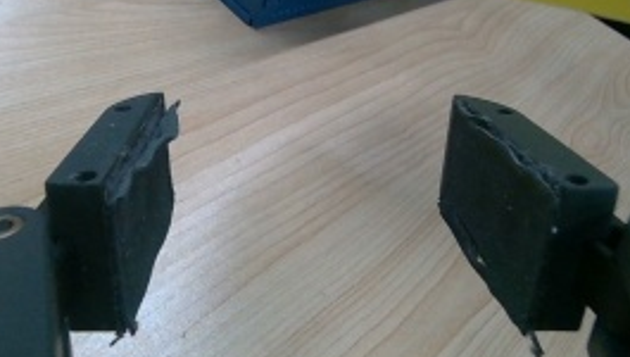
The depth of the spot at pixel (29, 270) is 6.2 cm.
The depth of the spot at pixel (108, 65) is 24.8 cm.
The distance from the spot at pixel (48, 55) to the spot at pixel (32, 32) is 2.0 cm.
Of the spot at pixel (372, 74) and the spot at pixel (179, 60), the one in front from the camera's view is the spot at pixel (179, 60).
Between the spot at pixel (493, 177) and the spot at pixel (108, 65), the distance is 21.2 cm.
The spot at pixel (179, 60) and the spot at pixel (29, 270) sit about 22.2 cm from each other.
The spot at pixel (32, 32) appears at a camera distance of 24.6 cm.
The camera depth at the spot at pixel (493, 177) is 9.5 cm.
